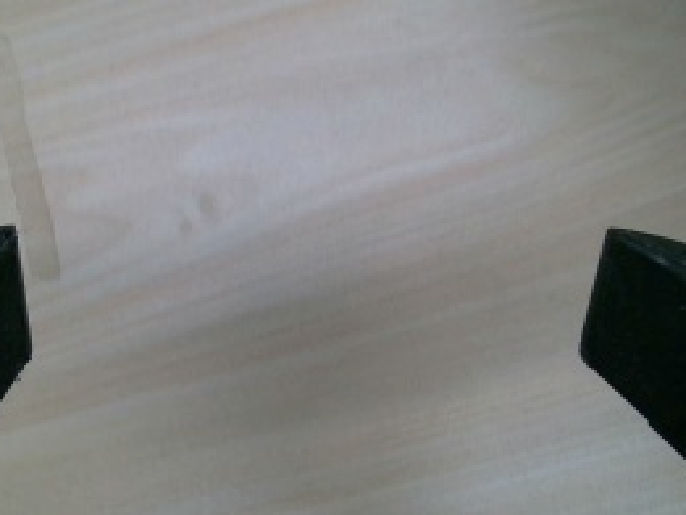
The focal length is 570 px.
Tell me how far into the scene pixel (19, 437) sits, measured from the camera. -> 14.9 cm
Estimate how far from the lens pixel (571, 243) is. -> 16.4 cm
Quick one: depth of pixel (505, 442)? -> 15.4 cm
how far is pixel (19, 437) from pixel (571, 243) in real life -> 16.2 cm
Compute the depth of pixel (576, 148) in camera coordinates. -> 16.9 cm
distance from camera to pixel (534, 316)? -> 16.0 cm
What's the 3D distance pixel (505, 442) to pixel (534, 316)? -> 3.4 cm
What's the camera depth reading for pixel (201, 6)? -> 17.6 cm
